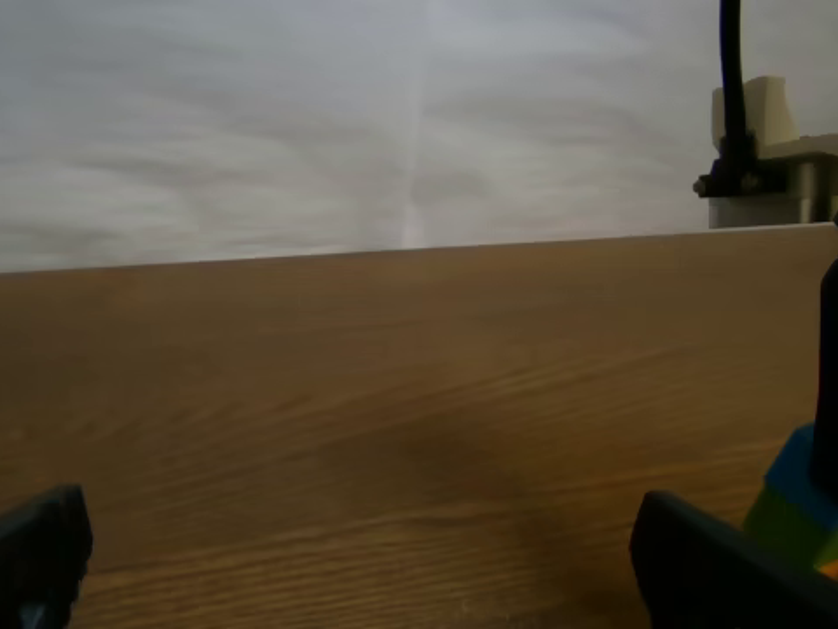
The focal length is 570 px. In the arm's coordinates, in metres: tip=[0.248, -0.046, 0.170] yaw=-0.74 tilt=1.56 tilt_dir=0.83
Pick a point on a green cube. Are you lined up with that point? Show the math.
Green cube: pixel (781, 518)
Going straight down, the gripper lands: below the image
Error right in the image ≈ 0.171 m
Error up in the image ≈ 0.105 m
Image right, in the arm's axes = (cos(yaw), sin(yaw)) = (cos(-0.74), sin(-0.74)) = (0.738, -0.674)
Image up, in the arm's axes = (-sin(yaw), cos(yaw)) = (0.674, 0.738)
Move = error right × image right + error up × image up = 0.171 × (0.738, -0.674) + 0.105 × (0.674, 0.738) = (0.197, -0.038) m
Target = tip + move = (0.248, -0.046) + (0.197, -0.038) = (0.445, -0.084) m
Length of the move = √(0.197² + (-0.038)²) = 0.201 m
Lined up (within 0.02 m)? 0.201 ≥ 0.02, so no
